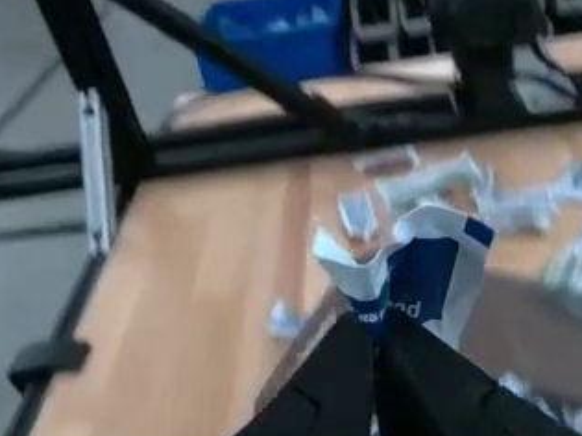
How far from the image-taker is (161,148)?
0.65m

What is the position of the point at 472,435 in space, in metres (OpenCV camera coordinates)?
(0.019, 0.023, 0.061)

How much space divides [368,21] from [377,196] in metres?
1.72

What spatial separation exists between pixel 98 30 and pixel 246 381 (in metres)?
0.34

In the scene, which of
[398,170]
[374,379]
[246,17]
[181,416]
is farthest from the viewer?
[246,17]

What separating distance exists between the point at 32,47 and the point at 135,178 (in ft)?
10.96

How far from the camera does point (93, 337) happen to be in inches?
18.31

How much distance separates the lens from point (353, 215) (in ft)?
1.67

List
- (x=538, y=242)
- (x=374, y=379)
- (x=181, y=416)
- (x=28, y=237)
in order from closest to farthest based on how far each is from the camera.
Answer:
(x=374, y=379) < (x=181, y=416) < (x=538, y=242) < (x=28, y=237)

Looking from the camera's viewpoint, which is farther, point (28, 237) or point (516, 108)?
point (28, 237)

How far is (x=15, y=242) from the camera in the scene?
2.09 metres

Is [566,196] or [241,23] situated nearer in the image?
[566,196]

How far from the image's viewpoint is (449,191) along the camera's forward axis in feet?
1.66

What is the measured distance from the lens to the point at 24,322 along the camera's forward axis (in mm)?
1765

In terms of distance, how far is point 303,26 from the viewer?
2076mm

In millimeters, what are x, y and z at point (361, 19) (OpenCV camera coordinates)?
(246, -691, 2095)

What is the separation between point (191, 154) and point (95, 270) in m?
0.16

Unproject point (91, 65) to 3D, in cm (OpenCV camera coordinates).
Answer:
(-18.1, -13.8, 55.1)

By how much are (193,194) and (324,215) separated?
144mm

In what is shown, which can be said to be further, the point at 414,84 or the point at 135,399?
the point at 414,84

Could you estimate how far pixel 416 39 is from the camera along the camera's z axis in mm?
2101

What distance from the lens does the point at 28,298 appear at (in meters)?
1.85

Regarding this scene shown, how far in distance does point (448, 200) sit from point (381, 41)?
1744 millimetres
